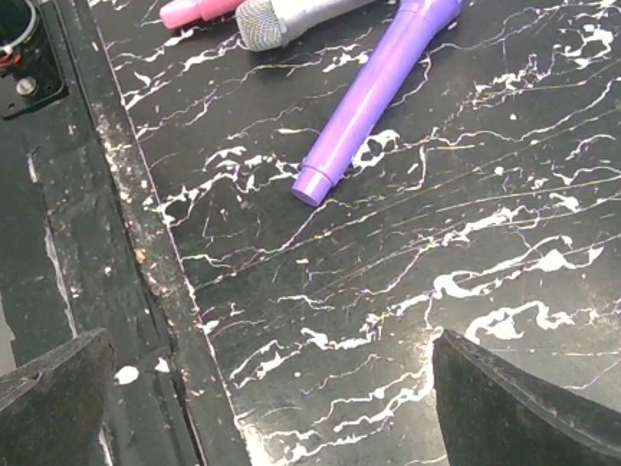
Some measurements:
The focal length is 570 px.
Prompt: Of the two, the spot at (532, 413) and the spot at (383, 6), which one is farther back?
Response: The spot at (383, 6).

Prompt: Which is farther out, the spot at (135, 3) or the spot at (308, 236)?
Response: The spot at (135, 3).

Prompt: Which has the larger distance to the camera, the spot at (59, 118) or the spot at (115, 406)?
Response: The spot at (59, 118).

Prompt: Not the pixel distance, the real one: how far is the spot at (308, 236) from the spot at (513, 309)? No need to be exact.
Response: 16 cm.

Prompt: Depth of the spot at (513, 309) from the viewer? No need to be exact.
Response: 40 cm.

